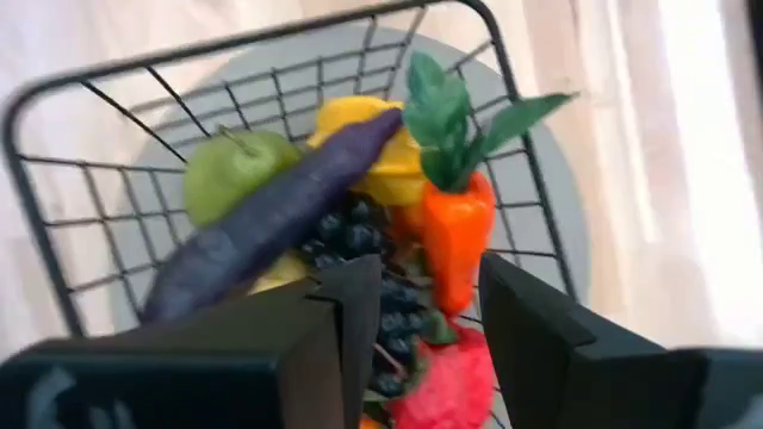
### Does the end effector need a leftward or rightward shift to align with the purple eggplant?
left

### The purple eggplant: still ahead of the fingertips after they advance 5 inches in the direction they face?
no

